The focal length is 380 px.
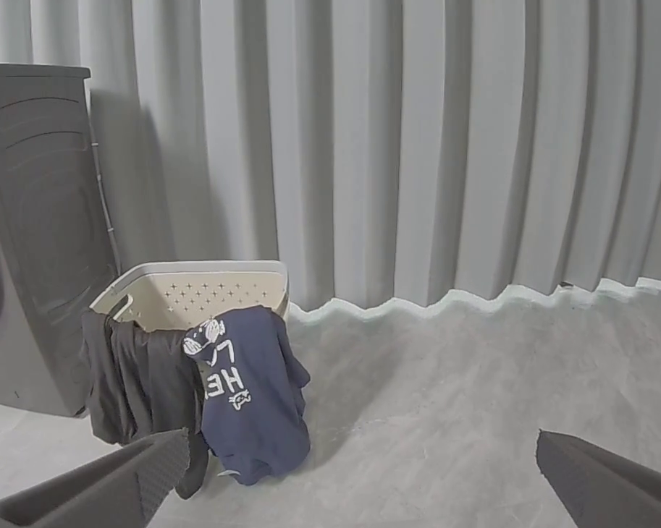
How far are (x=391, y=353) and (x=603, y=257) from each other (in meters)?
0.872

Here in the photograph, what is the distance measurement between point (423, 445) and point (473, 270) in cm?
67.8

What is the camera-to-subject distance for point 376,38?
36.54 inches

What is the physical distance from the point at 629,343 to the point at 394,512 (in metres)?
0.927

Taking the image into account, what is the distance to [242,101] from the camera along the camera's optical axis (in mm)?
994

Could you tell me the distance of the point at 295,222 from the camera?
115.0cm

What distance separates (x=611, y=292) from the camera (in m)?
1.278

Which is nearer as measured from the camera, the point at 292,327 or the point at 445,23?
the point at 445,23

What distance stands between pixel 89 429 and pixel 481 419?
939 millimetres

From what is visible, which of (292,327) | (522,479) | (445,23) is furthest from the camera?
(292,327)

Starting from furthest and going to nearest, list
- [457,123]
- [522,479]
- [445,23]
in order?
[457,123], [445,23], [522,479]

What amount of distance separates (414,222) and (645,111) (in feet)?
3.035

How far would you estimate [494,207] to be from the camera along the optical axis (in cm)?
113.1

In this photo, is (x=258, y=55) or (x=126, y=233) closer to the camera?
(x=258, y=55)

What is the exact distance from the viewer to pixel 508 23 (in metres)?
0.898

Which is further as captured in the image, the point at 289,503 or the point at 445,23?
the point at 445,23

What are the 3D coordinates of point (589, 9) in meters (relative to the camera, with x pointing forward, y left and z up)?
(0.853, -0.787, 0.781)

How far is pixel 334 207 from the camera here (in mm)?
1184

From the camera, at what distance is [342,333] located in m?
1.173

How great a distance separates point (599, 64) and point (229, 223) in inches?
51.82

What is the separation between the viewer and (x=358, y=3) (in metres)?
0.903

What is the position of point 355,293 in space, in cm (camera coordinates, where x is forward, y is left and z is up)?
(125.6, -8.2, -9.8)

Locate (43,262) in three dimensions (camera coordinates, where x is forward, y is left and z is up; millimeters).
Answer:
(739, 650, -3)
